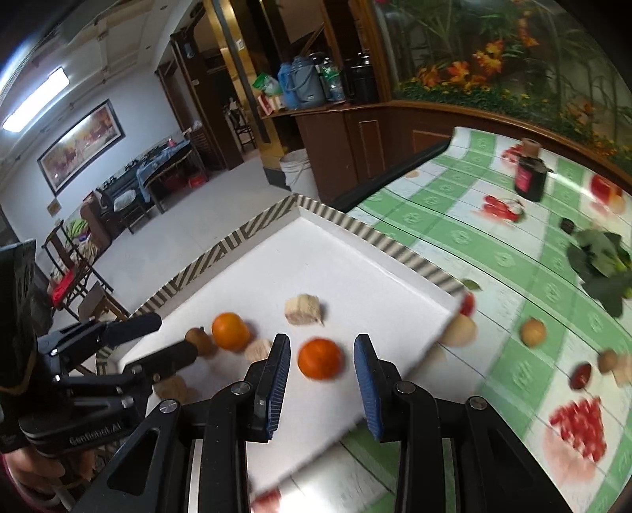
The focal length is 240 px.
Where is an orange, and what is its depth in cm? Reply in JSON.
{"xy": [319, 355], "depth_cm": 16.4}
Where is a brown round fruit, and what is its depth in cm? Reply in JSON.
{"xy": [198, 337], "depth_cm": 19.9}
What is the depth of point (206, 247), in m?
1.869
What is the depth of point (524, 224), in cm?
22.8
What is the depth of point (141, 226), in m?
2.903
